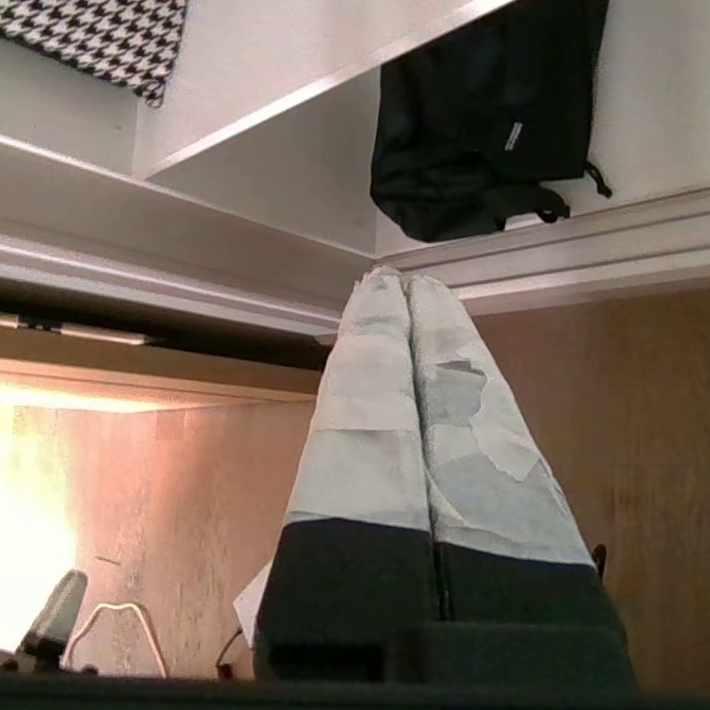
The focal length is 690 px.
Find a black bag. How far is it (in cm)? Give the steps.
Pixel: (489, 94)
Edge pixels: (380, 108), (592, 106)
Size in the image = sqrt((592 - 380)^2 + (108 - 106)^2) = 212 px
True size ≈ 31.2 cm
Depth = focal length * true size / size in the image = 690 * 31.2 / 212 = 101.5 cm
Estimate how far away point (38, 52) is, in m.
0.768
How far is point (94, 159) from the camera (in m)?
0.854
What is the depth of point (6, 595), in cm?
232.7
